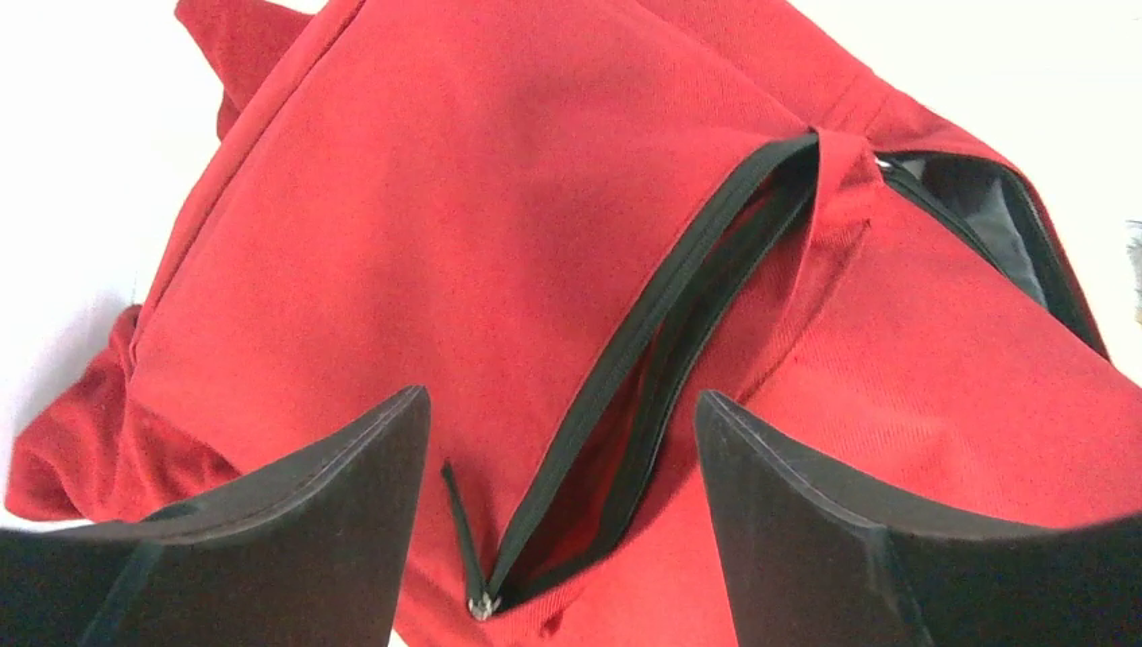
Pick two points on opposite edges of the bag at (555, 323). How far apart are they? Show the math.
Real span ≈ 51.5 cm
Edge pixels: (119, 323), (1092, 323)
Span in pixels = 1092 − 119 = 973 px
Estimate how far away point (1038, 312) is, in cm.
19.5
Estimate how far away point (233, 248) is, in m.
0.211
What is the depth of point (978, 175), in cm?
22.4
